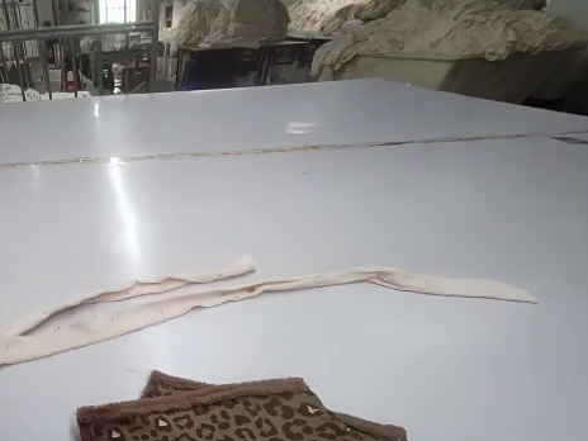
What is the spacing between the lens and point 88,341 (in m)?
0.375

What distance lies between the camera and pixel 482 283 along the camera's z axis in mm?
659

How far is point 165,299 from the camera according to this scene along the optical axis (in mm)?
469

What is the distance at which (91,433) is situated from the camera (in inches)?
9.89

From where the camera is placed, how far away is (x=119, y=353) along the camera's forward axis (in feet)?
5.144

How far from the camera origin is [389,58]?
4.594m
